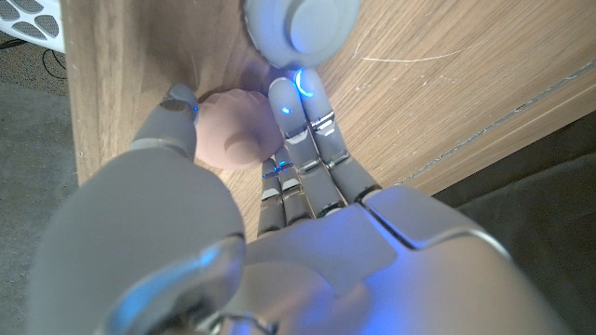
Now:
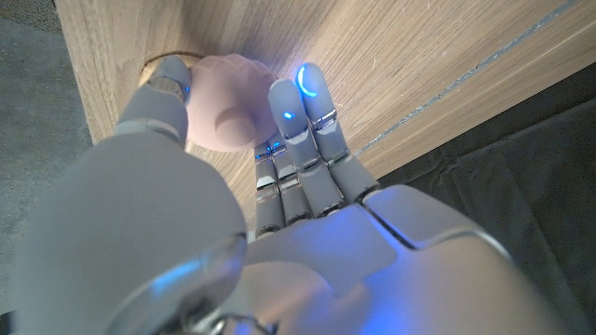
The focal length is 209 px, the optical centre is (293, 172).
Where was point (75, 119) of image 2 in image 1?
[54, 177]
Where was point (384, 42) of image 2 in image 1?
[365, 154]
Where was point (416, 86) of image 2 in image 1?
[394, 173]
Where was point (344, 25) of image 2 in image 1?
hidden
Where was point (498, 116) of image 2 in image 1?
[466, 181]
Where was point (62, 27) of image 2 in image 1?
[79, 183]
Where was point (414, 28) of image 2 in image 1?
[390, 144]
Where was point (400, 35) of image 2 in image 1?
[378, 149]
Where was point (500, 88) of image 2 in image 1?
[464, 165]
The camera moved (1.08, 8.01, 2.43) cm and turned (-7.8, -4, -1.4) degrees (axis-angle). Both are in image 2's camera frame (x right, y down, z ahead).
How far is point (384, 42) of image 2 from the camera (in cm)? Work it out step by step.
Match in image 1: (365, 154)
Lens distortion: small, but non-square pixels can throw off triangulation
Estimated depth ≈ 23.5 cm
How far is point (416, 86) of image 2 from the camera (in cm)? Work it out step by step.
Match in image 1: (394, 173)
Lens distortion: small, but non-square pixels can throw off triangulation
Estimated depth ≈ 32.0 cm
